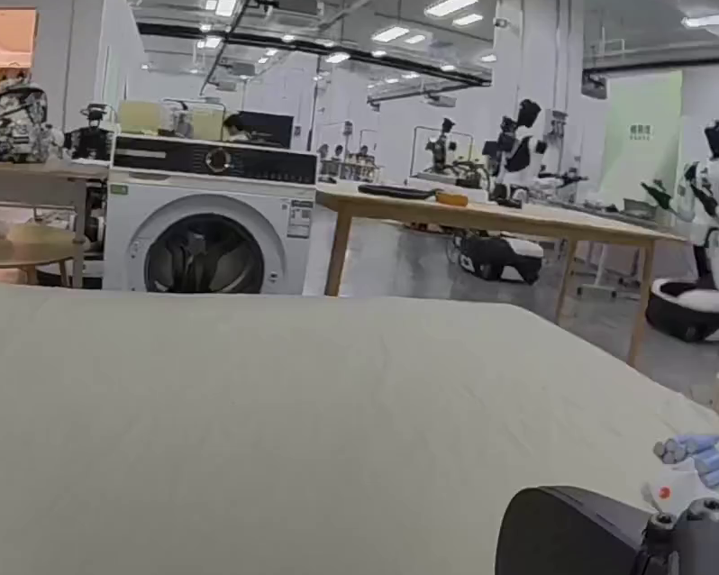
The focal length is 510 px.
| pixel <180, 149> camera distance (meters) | 1.274 |
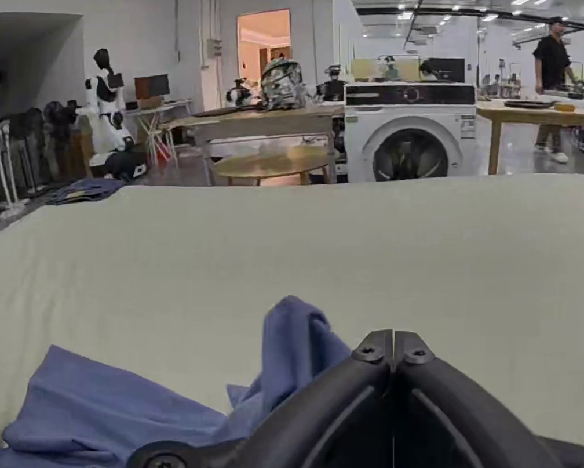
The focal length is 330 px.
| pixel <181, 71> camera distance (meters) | 5.656 |
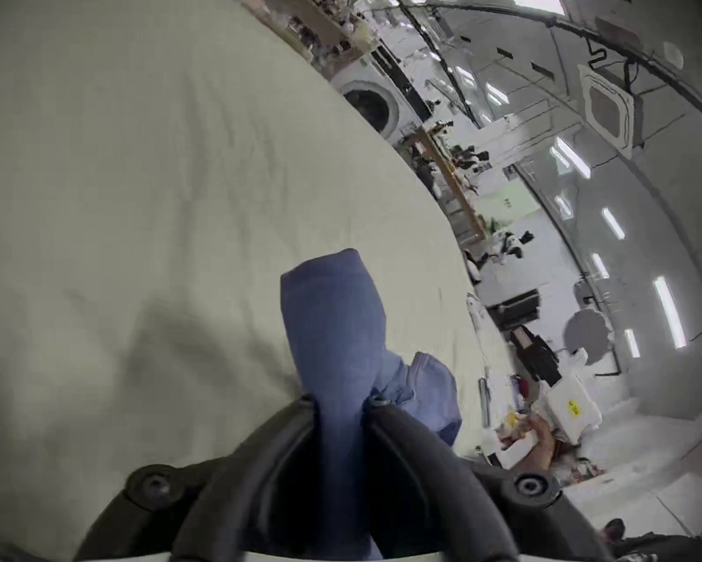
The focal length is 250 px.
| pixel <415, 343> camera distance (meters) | 0.440 |
